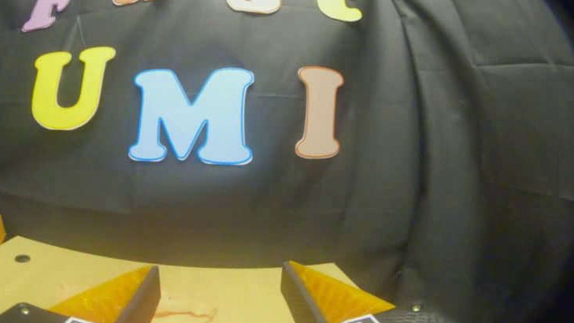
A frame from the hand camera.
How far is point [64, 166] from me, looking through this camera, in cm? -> The depth is 51.8 cm.
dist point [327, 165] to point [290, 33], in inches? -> About 19.2 in.
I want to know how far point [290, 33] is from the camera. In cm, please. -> It's 72.7 cm away.
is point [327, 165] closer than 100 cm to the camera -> Yep.
